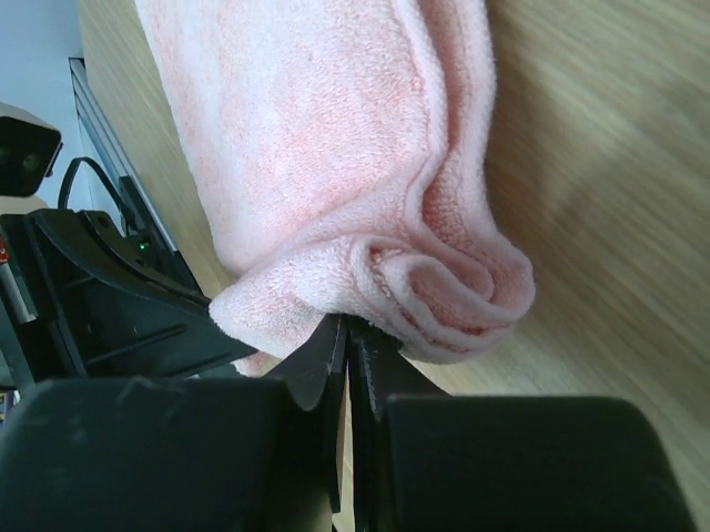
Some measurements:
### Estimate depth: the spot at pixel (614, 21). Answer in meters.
0.088 m

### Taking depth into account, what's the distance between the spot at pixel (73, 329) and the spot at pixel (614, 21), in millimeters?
236 mm

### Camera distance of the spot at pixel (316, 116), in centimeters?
15.0 cm

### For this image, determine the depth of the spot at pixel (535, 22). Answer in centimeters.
10.1 cm

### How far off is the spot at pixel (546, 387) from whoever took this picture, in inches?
4.9 in

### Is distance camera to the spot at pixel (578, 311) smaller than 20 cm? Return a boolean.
True

